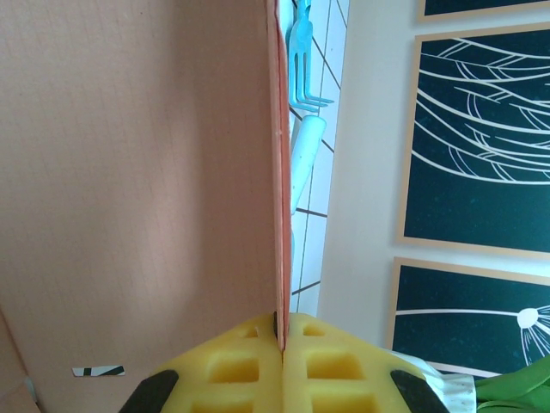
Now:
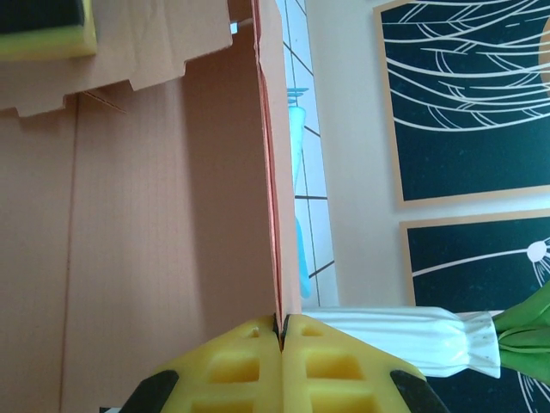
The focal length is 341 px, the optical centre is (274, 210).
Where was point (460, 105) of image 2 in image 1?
[481, 152]
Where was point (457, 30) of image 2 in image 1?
[495, 77]
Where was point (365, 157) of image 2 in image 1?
[374, 183]
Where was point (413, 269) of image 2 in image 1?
[398, 308]
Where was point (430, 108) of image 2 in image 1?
[450, 149]
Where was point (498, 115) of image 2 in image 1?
[517, 172]
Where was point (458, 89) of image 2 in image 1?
[483, 136]
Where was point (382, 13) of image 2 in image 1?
[423, 43]
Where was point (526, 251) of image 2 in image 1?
[516, 315]
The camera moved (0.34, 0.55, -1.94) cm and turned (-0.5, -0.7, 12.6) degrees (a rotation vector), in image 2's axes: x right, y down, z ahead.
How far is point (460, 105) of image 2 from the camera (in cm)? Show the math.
In image 1: (481, 152)
Lens distortion: small
Without the rotation = (481, 152) rotated by (0.5, 0.7, -12.6) degrees = (469, 104)
Disparity in x = 469 - 460 = 9 px, too small to triangulate
Estimated depth ≈ 50.0 cm
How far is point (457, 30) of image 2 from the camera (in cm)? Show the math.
In image 1: (495, 77)
Lens distortion: small
Without the rotation = (495, 77) rotated by (0.5, 0.7, -12.6) degrees = (467, 27)
Disparity in x = 467 - 457 = 10 px
Pixels from centre = 467 - 274 = 193 px
Depth = (focal length * move right - pixels from centre * move ahead) / disparity = (341 * 0.34 - 193 * (-1.94)) / 10 = (115.94 - (-374.42)) / 10 = 490.36 / 10 = 49.0 cm
